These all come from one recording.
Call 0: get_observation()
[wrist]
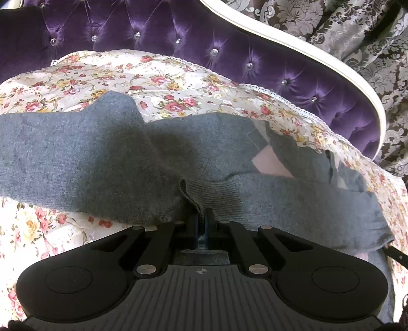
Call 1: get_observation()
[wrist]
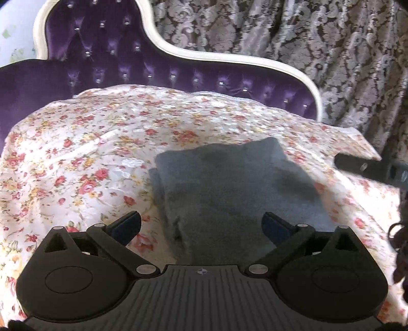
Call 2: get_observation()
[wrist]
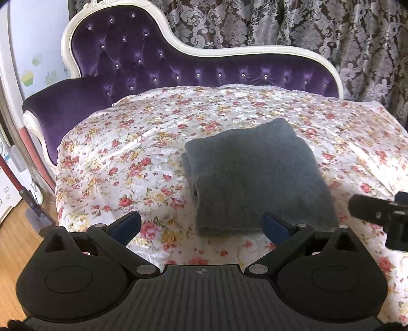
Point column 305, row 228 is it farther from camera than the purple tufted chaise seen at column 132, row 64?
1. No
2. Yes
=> 1
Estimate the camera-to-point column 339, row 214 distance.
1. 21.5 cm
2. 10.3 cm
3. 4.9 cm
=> 1
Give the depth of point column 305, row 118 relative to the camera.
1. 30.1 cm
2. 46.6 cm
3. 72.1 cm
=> 2
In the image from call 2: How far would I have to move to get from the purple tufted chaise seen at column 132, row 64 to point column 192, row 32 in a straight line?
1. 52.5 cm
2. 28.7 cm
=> 2
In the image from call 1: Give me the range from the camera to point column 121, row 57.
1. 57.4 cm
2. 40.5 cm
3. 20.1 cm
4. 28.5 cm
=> 1
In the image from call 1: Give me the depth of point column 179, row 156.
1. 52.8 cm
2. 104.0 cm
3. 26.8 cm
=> 3
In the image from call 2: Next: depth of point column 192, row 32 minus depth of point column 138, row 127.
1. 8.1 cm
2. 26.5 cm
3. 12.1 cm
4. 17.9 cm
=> 4
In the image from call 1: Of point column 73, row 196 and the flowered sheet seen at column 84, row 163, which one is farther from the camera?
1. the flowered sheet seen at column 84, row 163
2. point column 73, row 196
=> 1
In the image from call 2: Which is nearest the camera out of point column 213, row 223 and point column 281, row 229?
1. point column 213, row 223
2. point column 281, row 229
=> 2
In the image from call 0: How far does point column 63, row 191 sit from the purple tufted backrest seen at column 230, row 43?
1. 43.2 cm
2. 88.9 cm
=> 1
